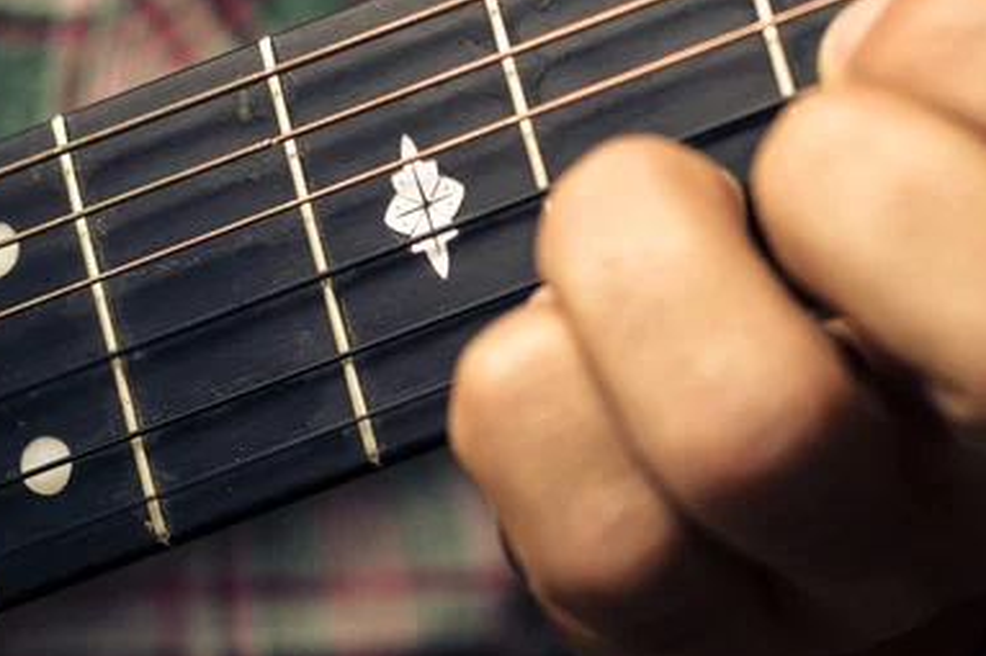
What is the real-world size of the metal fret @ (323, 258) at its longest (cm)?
around 5.0 cm
